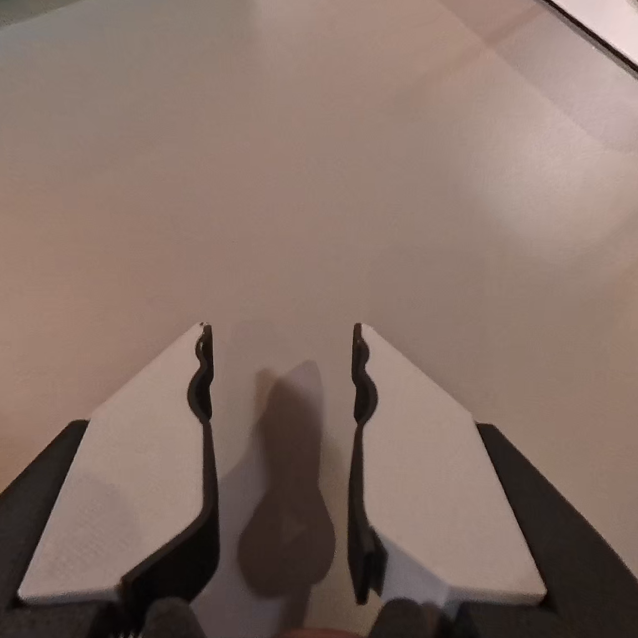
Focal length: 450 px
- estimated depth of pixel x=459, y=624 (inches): 2.3
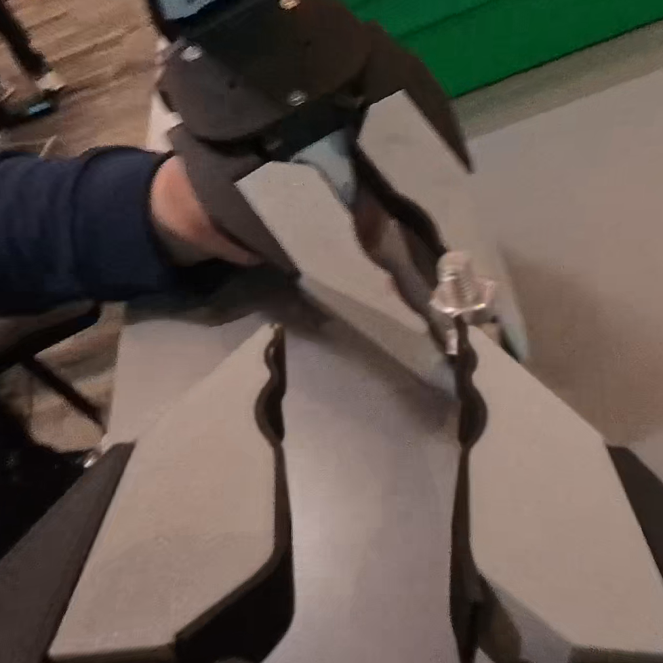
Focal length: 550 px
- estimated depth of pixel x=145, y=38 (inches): 121.5
